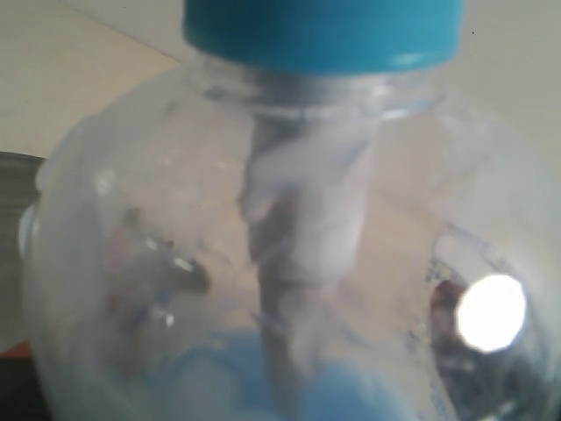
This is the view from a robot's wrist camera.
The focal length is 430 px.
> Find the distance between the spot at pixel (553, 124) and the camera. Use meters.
0.439 meters
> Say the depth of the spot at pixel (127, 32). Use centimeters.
59.8 centimeters
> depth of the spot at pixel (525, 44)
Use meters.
0.420 meters
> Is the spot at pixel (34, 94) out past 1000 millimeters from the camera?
no
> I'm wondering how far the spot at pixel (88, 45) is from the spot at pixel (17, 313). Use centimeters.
40.2 centimeters
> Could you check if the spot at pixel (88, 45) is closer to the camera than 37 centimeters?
no
